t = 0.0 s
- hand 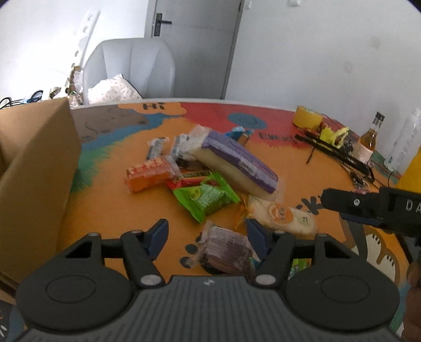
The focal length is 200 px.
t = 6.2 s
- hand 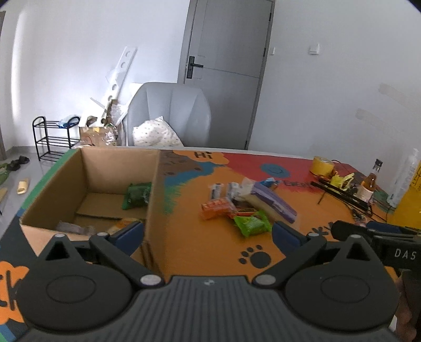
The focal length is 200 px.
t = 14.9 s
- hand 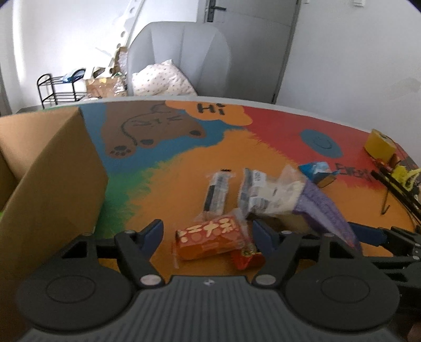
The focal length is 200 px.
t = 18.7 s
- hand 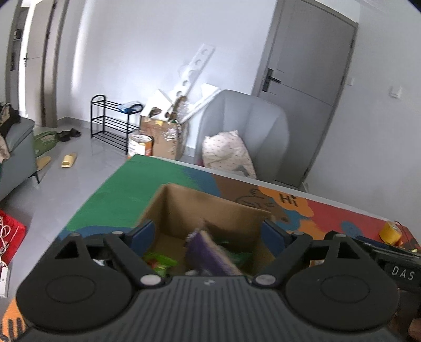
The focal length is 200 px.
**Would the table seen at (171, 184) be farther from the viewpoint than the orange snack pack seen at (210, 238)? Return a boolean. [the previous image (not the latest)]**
true

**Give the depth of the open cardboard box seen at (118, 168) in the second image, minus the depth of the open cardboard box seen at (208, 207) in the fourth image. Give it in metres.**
0.065 m

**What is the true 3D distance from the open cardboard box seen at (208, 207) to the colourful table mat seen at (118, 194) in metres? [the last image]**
approx. 0.207 m

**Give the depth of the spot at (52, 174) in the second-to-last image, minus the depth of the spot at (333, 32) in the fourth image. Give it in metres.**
-1.159 m

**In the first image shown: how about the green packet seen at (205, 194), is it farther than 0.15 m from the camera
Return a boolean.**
true

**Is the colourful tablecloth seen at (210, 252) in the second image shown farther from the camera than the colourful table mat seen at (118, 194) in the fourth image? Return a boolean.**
false

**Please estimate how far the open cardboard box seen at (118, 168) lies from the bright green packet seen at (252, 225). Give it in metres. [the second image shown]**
approx. 0.259 m

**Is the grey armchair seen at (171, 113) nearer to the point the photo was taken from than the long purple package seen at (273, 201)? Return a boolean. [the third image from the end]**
false

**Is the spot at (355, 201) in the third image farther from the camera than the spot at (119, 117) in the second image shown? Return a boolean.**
false

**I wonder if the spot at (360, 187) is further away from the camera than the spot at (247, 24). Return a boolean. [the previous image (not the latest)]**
false

